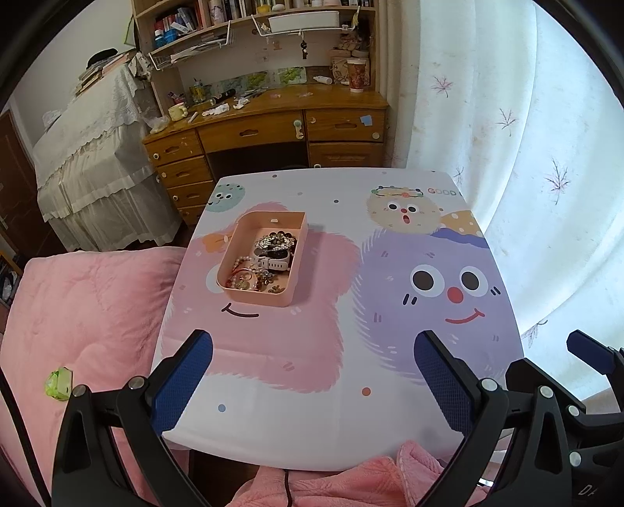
Q: What's the distance from my viewpoint to the pink open box seen at column 290, row 281?
A: 25.9 in
B: 45.8 in
C: 14.6 in
D: 81.1 in
A: C
Q: What's the distance from my viewpoint to the cartoon cloth seen at column 351, row 370?
A: 48.3 in
B: 12.5 in
C: 24.6 in
D: 6.3 in
A: B
Q: What's the distance from my viewpoint to the wooden desk seen at column 272, row 124?
A: 34.4 in
B: 132.5 in
C: 67.5 in
A: A
Q: What's the distance from my viewpoint to the point at column 221, row 298?
A: 15.9 in
B: 8.0 in
A: A
